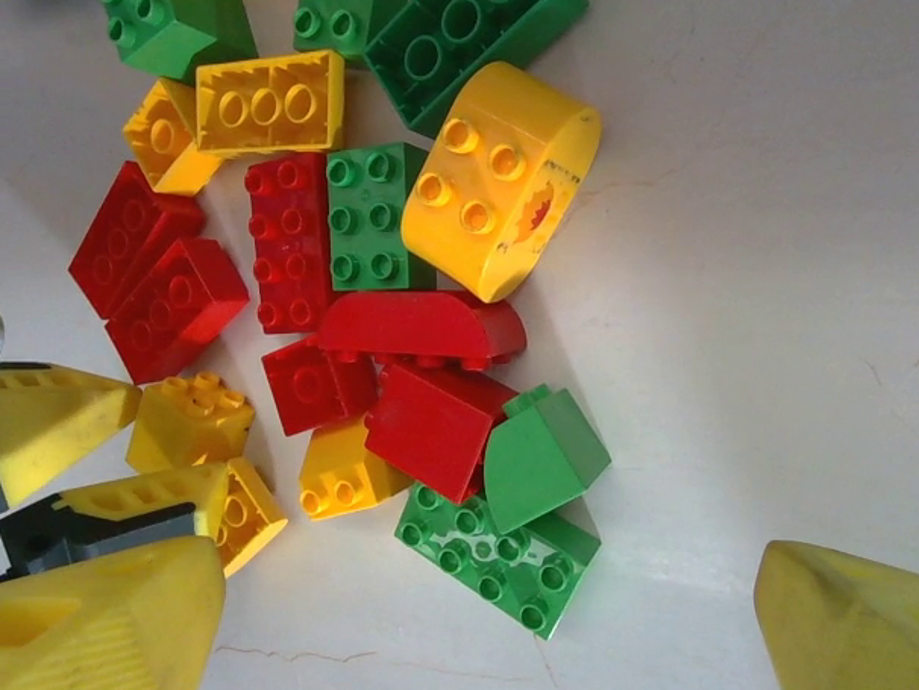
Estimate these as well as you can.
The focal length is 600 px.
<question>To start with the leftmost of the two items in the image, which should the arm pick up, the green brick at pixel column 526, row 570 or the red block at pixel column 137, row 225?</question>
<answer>the red block</answer>
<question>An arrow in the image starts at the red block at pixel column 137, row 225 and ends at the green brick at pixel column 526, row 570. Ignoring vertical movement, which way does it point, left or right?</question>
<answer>right</answer>
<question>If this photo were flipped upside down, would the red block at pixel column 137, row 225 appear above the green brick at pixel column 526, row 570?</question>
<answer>no</answer>
